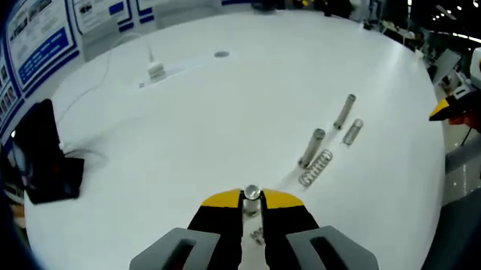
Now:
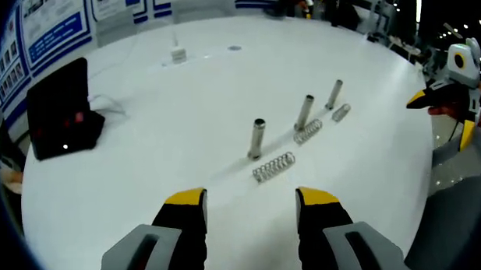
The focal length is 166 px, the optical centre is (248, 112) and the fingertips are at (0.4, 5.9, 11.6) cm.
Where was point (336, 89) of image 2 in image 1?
[348, 105]
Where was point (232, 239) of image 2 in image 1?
out of view
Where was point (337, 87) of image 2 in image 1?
[349, 103]
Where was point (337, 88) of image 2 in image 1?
[348, 104]
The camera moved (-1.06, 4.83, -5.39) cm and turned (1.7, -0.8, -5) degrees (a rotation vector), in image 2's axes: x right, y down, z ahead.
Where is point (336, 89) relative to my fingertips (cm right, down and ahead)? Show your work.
Same point in image 1: (348, 105)
Lens distortion: too large to triangulate
Depth by eye ≈ 24.9 cm
Right of the camera ≈ 14.8 cm
Down from the camera ≈ -4.0 cm
From the fingertips = (right, down, depth) − fingertips = (14.8, -4.0, 24.9) − (0.4, 5.9, 11.6) = (14.4, -9.9, 13.3) cm
Would the fingertips close on that exact spot? no
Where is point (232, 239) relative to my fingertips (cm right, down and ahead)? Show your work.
Same point in image 1: out of view, so can't triangulate
Depth by eye ≈ 12.1 cm
Right of the camera ≈ -1.5 cm
Down from the camera ≈ 11.8 cm
From the fingertips = (right, down, depth) − fingertips = (-1.5, 11.8, 12.1) − (0.4, 5.9, 11.6) = (-1.9, 5.9, 0.5) cm
Would the fingertips close on that exact spot? no
